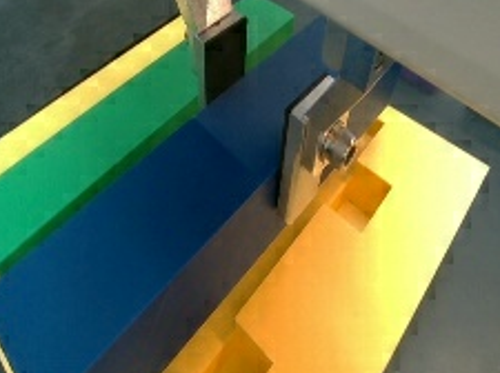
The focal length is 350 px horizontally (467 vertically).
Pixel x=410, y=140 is 5 cm above the table.
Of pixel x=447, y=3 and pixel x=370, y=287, pixel x=370, y=287 is lower.
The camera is 19 cm above the table.
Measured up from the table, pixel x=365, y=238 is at 5 cm.
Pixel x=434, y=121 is 0 cm above the table.
